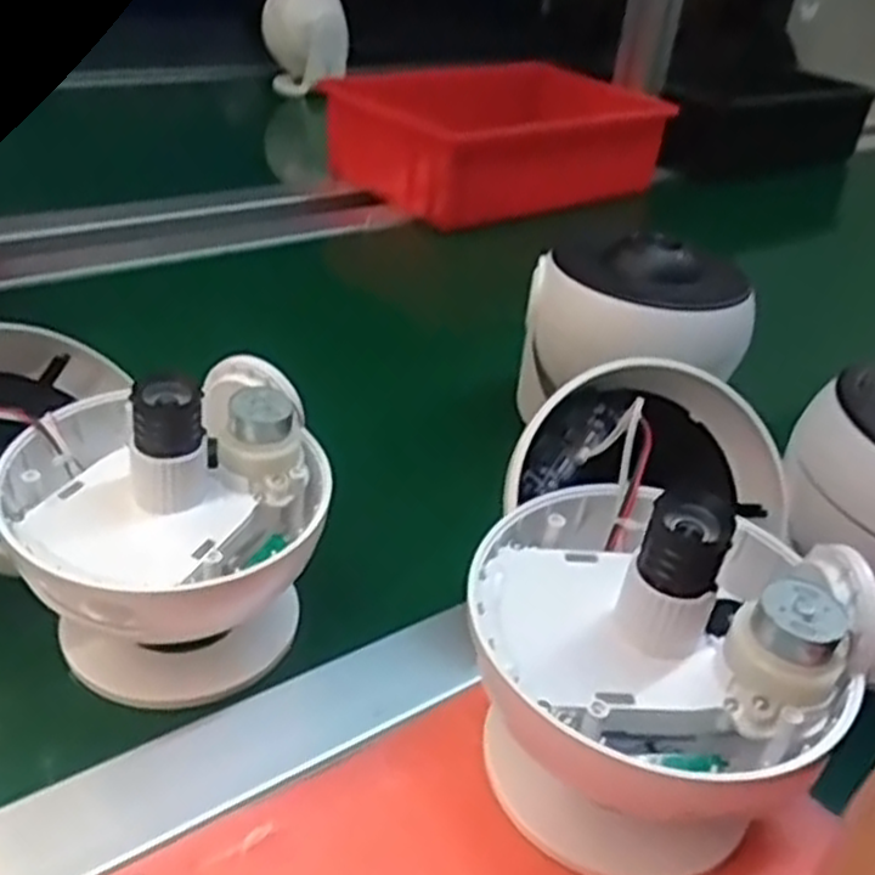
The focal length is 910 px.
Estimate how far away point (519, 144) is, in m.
0.87
